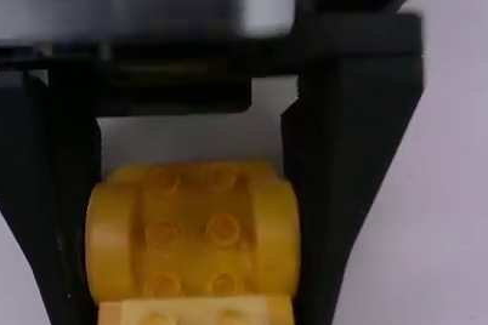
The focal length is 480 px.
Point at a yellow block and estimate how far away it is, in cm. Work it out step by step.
Pixel: (174, 229)
Endpoints: (85, 234), (297, 227)
Size in the image = √((297 − 85)² + (234 − 227)²) = 212 px
True size ≈ 5.0 cm
Depth = focal length × true size ÷ size in the image = 480 × 5.0 ÷ 212 = 11.3 cm
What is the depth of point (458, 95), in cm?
17.7
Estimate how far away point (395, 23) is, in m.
0.098
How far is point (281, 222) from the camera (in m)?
0.113
